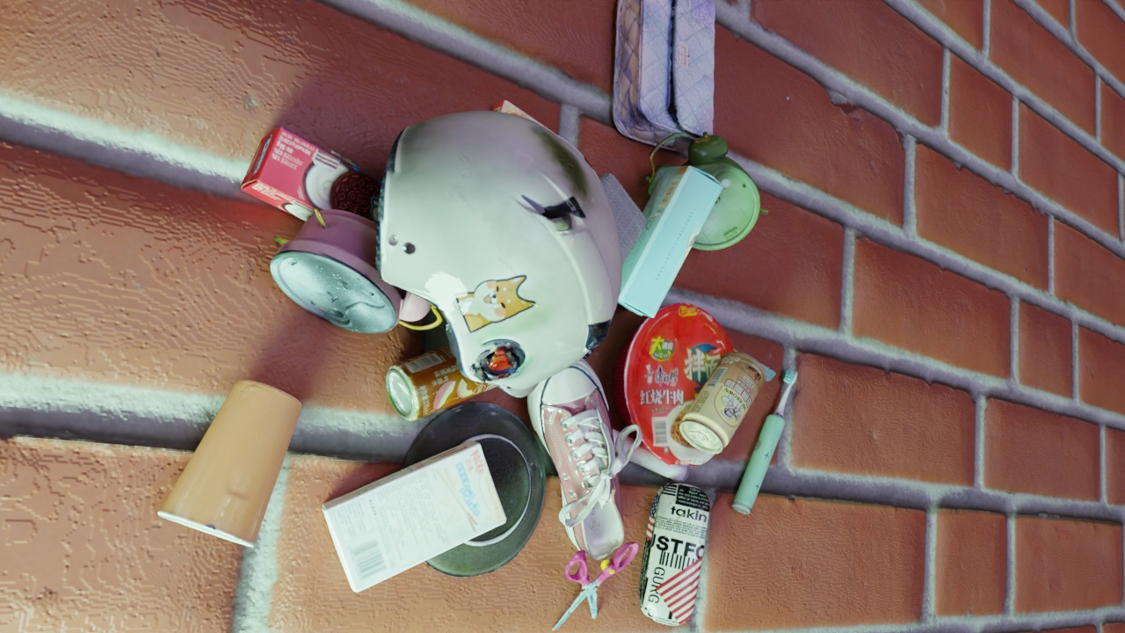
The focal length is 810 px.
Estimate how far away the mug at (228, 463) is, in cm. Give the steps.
Edges: (257, 381), (204, 532)
Real span ≈ 13.3 cm
Span in pixels = √((257 - 204)² + (532 - 381)²) = 160 px
Depth = focal length · real span / span in pixels = 810 · 13.3 / 160 = 67.3 cm
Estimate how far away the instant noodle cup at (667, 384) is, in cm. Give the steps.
Edges: (674, 304), (674, 465)
Real span ≈ 19.5 cm
Span in pixels = 465 - 304 = 161 px
Depth = focal length · real span / span in pixels = 810 · 19.5 / 161 = 98.1 cm
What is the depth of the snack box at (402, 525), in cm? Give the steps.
Edges: (335, 550), (493, 482)
Real span ≈ 16.3 cm
Span in pixels = √((493 - 335)² + (550 - 482)²) = 172 px
Depth = focal length · real span / span in pixels = 810 · 16.3 / 172 = 76.8 cm
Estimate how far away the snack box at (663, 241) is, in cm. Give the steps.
Edges: (698, 168), (624, 308)
Real span ≈ 18.3 cm
Span in pixels = √((698 - 624)² + (308 - 168)²) = 158 px
Depth = focal length · real span / span in pixels = 810 · 18.3 / 158 = 93.8 cm
